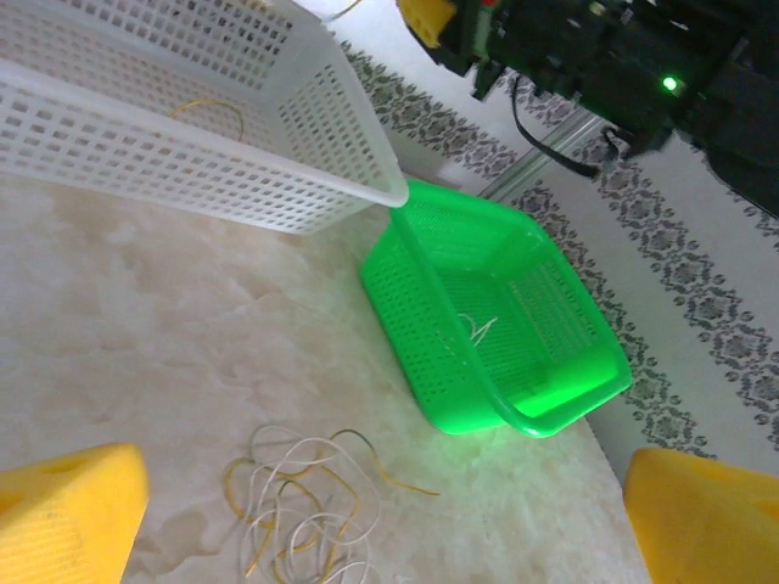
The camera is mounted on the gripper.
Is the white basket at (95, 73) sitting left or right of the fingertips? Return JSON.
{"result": "left"}
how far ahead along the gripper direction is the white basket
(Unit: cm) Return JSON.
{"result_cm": 36}
